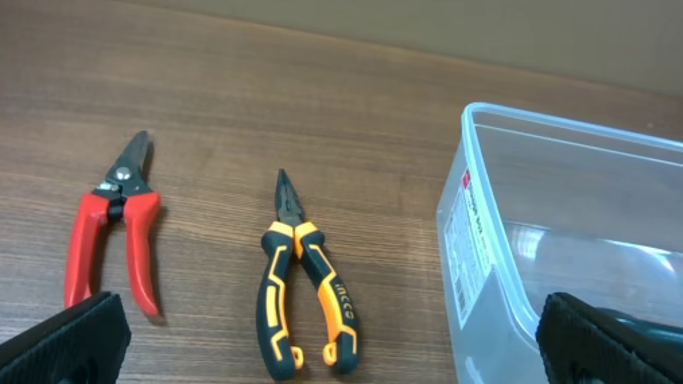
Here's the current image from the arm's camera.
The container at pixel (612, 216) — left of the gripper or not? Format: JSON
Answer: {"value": false}
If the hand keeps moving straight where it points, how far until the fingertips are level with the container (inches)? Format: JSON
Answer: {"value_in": 8.8}
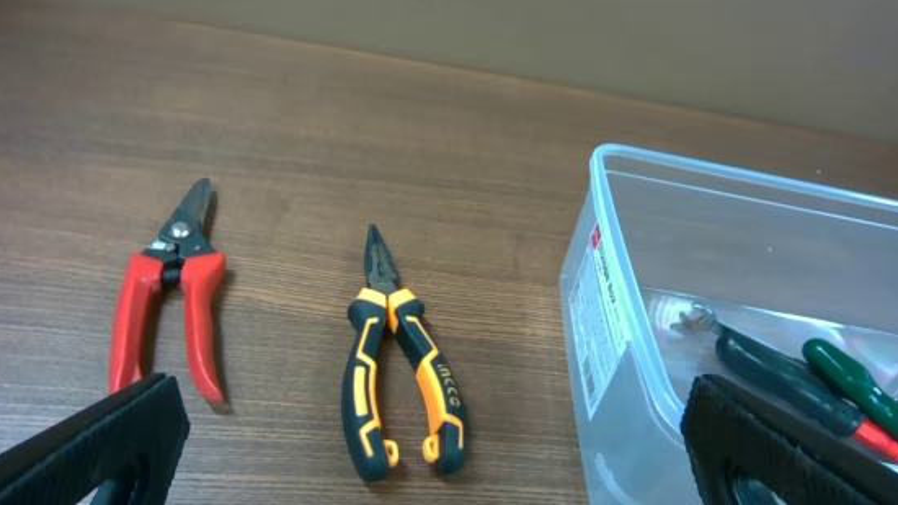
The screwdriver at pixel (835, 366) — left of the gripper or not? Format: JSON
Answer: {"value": false}
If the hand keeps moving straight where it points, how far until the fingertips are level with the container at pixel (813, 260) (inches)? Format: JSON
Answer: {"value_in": 8.6}
